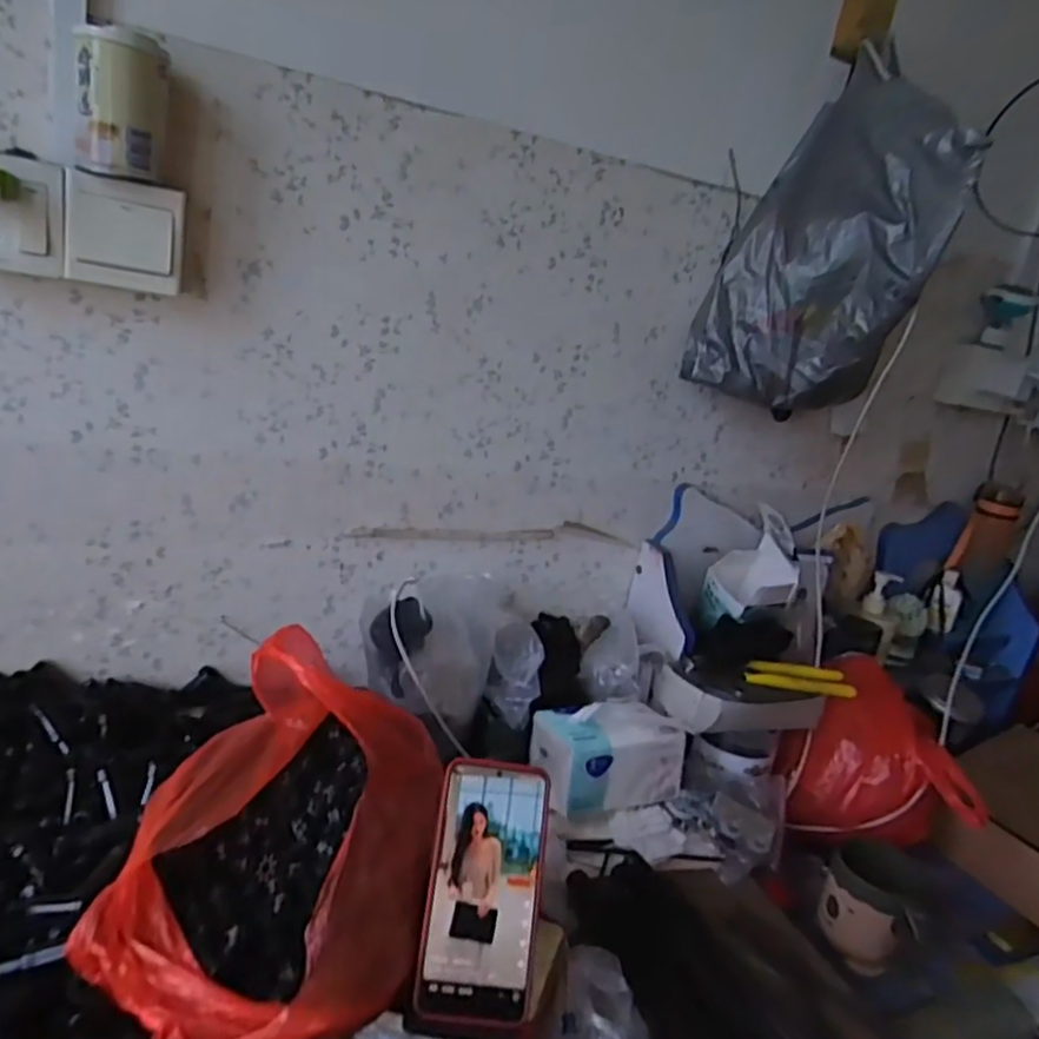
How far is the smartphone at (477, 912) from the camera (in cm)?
52.3
